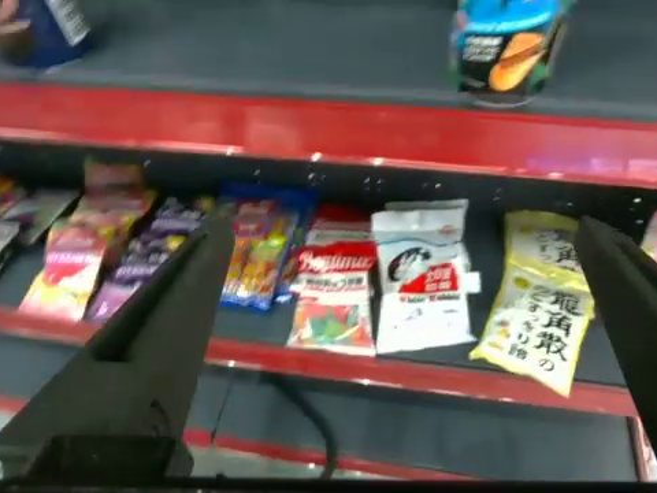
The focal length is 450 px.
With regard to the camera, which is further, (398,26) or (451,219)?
(451,219)

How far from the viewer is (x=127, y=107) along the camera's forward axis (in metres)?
0.339

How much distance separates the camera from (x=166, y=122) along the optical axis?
336mm

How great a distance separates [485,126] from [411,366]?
41.1 centimetres

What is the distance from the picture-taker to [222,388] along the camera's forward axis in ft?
3.418

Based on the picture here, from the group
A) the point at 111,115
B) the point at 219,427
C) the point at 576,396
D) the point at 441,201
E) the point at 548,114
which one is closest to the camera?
the point at 548,114

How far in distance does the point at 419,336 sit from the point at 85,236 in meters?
0.566

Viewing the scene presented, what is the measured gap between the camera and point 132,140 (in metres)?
0.349

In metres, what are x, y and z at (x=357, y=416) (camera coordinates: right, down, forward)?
(0.064, 0.367, 0.964)

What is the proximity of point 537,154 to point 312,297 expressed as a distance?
43.6 cm

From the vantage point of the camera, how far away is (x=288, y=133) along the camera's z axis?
0.317 meters

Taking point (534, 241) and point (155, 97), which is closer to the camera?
point (155, 97)

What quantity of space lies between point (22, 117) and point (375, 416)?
32.52 inches

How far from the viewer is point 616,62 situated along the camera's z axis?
0.989ft

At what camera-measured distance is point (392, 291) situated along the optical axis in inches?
25.59

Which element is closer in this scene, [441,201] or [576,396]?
[576,396]

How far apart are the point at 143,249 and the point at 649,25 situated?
2.434ft

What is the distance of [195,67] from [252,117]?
0.068m

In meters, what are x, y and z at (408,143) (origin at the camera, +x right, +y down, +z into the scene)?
(0.054, -0.069, 0.299)

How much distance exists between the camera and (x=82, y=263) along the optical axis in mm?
758

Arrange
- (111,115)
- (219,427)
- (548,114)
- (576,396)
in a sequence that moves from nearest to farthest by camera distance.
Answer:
(548,114) < (111,115) < (576,396) < (219,427)

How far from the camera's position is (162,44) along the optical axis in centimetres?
37.6

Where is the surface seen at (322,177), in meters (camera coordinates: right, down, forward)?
(-0.009, -0.118, 0.778)
